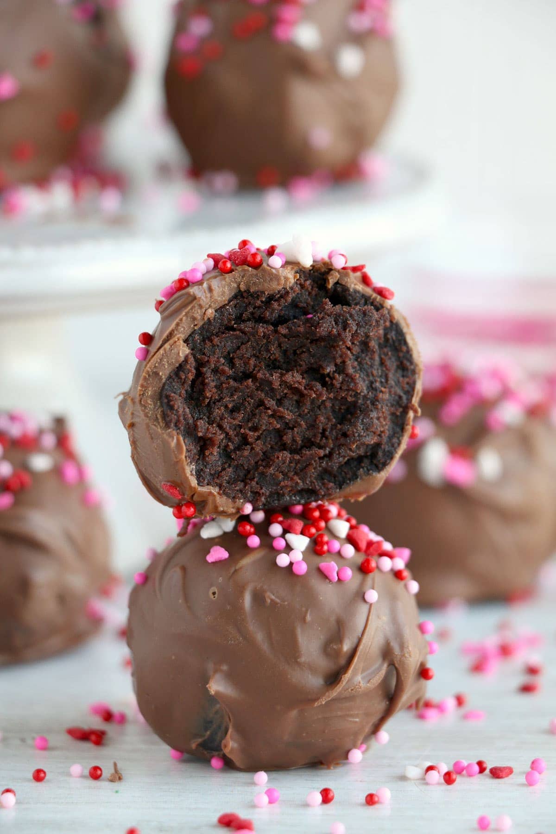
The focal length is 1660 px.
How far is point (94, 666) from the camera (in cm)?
28.4
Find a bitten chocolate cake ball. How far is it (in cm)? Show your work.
Pixel: (270, 383)
Opposite edges: (132, 446), (405, 321)
Apparent size = sqrt((405 - 132)**2 + (446 - 321)**2) = 300 px
True size ~ 4.1 cm
Depth = focal length * true size / apparent size = 1660 * 4.1 / 300 = 22.7 cm
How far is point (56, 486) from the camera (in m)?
0.28
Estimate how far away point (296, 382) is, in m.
0.23
